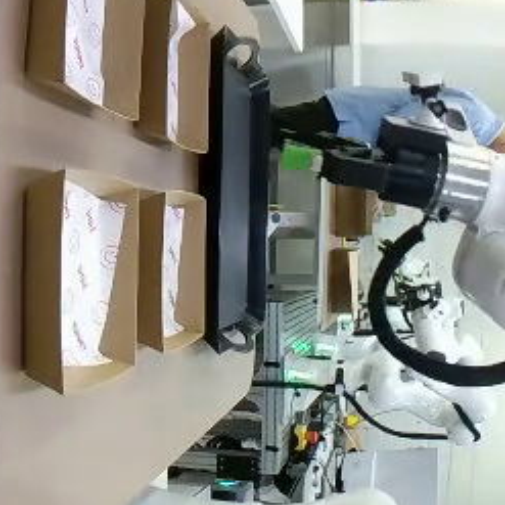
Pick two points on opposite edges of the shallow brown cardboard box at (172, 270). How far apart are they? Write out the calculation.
Actual span ≈ 15.3 cm
Edge pixels: (172, 193), (172, 350)
Apparent span = 350 - 193 = 157 px
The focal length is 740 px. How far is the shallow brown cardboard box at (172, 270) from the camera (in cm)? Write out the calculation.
Depth = focal length * actual span / apparent span = 740 * 15.3 / 157 = 72.1 cm
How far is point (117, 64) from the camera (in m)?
0.560
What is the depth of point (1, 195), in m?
0.424
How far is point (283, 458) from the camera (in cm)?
255.6
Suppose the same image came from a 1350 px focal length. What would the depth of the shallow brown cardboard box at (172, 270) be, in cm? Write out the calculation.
Depth = focal length * actual span / apparent span = 1350 * 15.3 / 157 = 131.6 cm
